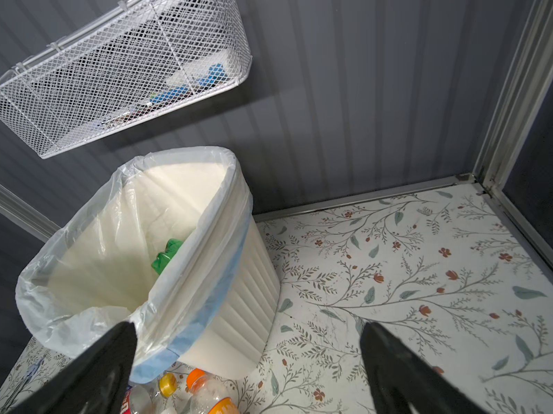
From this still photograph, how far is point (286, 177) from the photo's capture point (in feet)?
1.832

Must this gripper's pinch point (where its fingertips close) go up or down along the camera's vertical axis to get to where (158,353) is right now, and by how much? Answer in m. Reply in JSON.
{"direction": "down", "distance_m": 0.076}

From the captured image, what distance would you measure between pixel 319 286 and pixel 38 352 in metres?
0.720

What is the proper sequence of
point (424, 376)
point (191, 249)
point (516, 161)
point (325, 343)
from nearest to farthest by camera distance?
1. point (424, 376)
2. point (191, 249)
3. point (325, 343)
4. point (516, 161)

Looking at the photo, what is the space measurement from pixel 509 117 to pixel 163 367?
61.5 cm

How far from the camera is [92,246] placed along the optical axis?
313 mm

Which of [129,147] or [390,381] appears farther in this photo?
[129,147]

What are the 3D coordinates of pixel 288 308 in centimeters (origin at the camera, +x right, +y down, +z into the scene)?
(1.8, 17.8, 44.6)

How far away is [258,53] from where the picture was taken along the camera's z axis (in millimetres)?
372

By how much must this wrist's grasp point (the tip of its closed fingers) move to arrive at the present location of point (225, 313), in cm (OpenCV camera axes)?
(-4.9, 6.8, 17.5)

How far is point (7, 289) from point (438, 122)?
1.134 metres

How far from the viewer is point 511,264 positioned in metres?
0.404

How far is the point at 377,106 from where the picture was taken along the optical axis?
0.441 meters

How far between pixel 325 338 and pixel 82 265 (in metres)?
0.388

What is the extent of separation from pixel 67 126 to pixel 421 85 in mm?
576

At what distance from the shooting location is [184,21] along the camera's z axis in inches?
9.43

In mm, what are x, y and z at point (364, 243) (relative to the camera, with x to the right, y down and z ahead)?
(171, 68, 488)

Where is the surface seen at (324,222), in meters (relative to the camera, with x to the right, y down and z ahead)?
(0.104, 0.033, 0.547)

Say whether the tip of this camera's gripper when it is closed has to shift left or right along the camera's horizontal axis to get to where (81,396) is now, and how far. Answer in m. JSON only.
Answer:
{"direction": "left", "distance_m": 0.045}

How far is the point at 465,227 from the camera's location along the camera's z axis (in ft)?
1.500

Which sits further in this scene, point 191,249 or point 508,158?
point 508,158

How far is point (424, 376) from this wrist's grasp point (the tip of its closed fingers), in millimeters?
58

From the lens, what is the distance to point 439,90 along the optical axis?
424 millimetres

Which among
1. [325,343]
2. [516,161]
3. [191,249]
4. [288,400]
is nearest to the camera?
[191,249]

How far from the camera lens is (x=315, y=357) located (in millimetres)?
388

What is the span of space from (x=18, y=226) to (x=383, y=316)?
0.995m

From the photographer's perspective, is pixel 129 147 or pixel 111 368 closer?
pixel 111 368
